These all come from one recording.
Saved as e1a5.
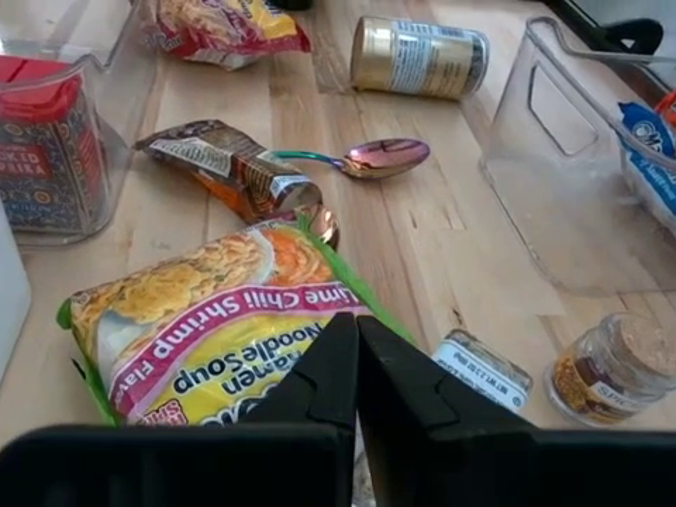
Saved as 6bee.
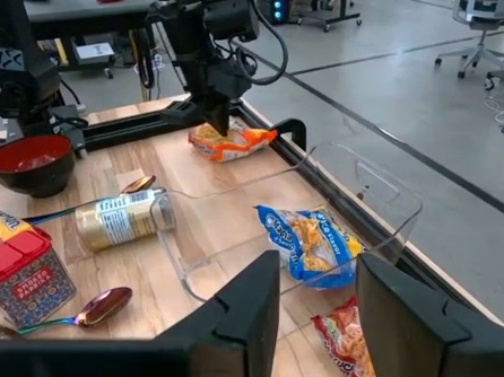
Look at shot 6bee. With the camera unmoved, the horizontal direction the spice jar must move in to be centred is right.
